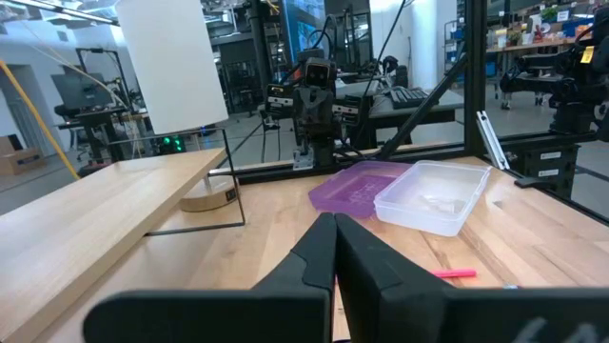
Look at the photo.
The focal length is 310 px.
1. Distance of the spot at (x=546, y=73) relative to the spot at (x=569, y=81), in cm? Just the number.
7.7
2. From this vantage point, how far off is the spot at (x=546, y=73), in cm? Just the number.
77.2
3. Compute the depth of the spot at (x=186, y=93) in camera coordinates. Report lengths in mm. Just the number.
587
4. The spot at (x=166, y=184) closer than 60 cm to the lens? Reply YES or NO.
YES
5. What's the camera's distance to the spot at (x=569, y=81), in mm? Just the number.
706
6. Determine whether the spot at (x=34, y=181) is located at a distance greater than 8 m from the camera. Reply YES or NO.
NO
